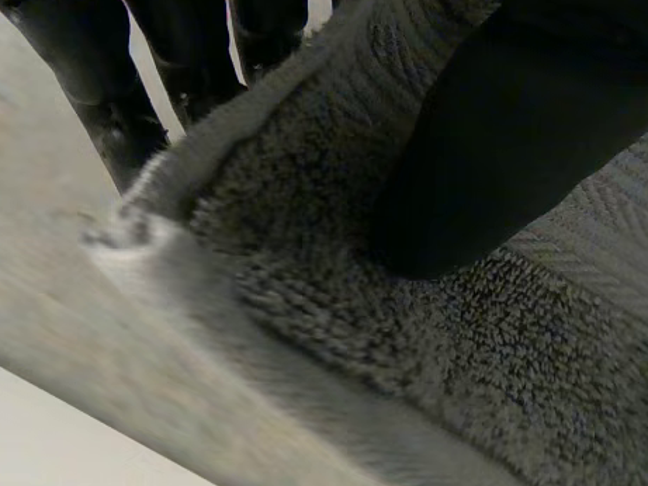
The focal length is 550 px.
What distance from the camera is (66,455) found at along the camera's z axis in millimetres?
622

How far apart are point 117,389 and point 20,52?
446 mm

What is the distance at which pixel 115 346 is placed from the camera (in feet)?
2.37

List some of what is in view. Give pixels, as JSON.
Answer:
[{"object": "towel", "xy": [571, 398]}]

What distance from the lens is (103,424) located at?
71.7 cm

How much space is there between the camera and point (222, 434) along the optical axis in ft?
2.39

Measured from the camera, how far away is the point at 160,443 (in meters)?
0.72

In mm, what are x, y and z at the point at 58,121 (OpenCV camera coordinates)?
(-336, -153, 721)

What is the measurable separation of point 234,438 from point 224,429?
0.02 m

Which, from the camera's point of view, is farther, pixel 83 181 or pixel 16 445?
pixel 83 181

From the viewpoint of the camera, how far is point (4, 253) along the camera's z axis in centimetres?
71.9

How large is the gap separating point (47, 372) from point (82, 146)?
29.6 cm

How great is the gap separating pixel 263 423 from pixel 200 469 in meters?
0.10

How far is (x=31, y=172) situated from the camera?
28.32 inches

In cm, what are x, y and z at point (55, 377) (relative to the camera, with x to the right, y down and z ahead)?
(-34.9, 17.5, 72.0)

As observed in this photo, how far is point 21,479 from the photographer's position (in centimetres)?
55.0
